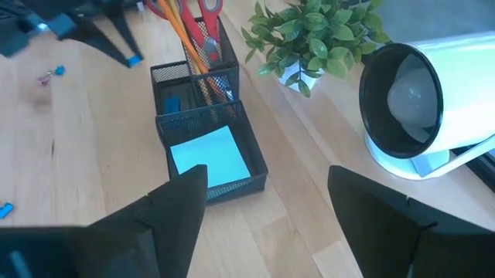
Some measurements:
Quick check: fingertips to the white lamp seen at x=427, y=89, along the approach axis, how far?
Close to 5.2 inches.

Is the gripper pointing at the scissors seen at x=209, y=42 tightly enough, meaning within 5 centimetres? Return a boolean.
False

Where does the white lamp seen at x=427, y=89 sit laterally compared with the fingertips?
Approximately 6.0 inches right.

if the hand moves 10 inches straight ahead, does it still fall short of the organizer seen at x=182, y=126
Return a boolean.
False

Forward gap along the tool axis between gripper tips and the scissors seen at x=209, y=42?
That'd be 8.6 inches.

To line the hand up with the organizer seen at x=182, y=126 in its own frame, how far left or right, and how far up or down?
In the gripper frame, pointing the fingers straight at the organizer seen at x=182, y=126 calls for a shift of 3.5 inches left and 1.5 inches down.

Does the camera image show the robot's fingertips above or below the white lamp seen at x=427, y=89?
In the camera image, the robot's fingertips are below the white lamp seen at x=427, y=89.

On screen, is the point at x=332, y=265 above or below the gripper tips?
The point at x=332, y=265 appears below the gripper tips in the picture.

